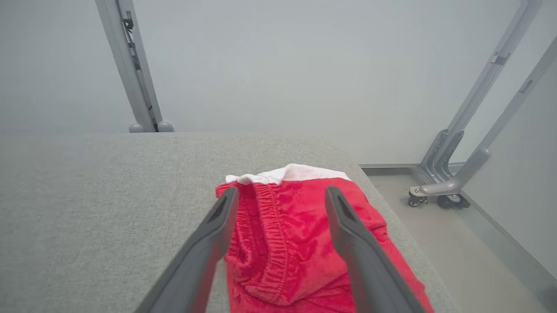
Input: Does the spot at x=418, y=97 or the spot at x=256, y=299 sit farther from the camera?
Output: the spot at x=418, y=97
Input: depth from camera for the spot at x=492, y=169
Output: 611 millimetres
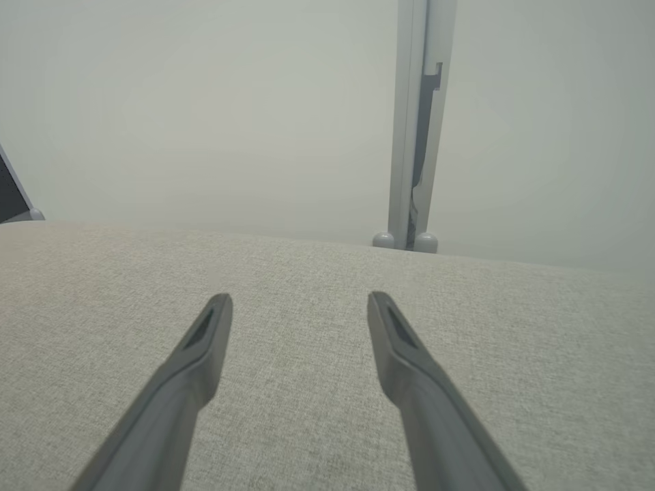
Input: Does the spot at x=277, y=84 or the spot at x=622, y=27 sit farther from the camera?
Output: the spot at x=277, y=84
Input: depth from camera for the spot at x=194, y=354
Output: 76 millimetres
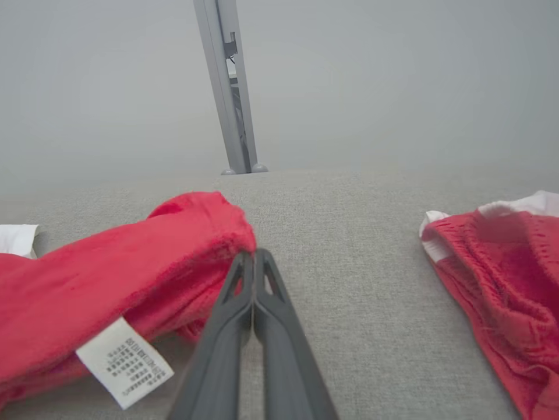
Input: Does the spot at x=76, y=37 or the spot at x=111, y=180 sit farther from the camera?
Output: the spot at x=111, y=180
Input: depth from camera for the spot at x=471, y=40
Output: 532 millimetres
